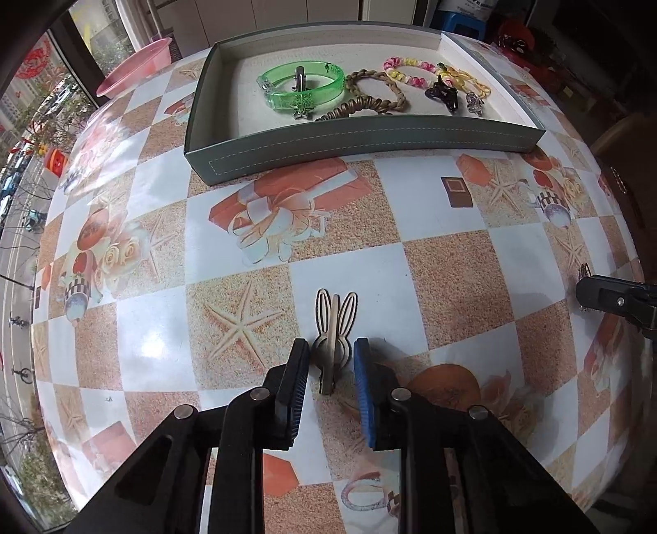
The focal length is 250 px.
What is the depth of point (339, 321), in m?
0.129
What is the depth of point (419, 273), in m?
0.136
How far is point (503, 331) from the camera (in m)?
0.126
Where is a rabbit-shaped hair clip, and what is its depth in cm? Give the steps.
Location: (331, 349)
Endpoints: (326, 394), (337, 294)
Apparent size = sqrt((337 - 326)**2 + (394 - 294)**2) = 101 px
Physical size ~ 5.2 cm
Distance = focal length * physical size / apparent size = 250 * 5.2 / 101 = 12.9 cm
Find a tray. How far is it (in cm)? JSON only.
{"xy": [258, 139], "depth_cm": 12.3}
